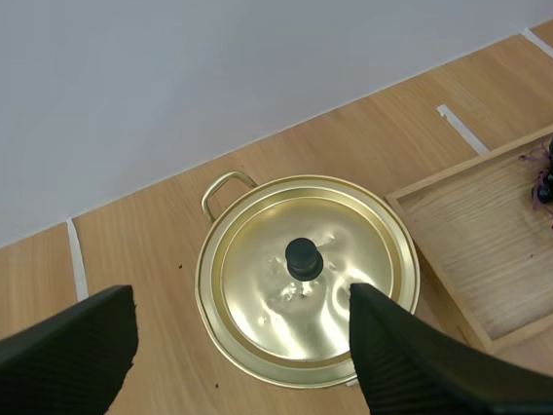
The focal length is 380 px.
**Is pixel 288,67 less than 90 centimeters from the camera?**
yep

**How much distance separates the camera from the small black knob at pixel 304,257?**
26.4 centimeters

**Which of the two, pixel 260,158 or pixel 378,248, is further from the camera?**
pixel 260,158

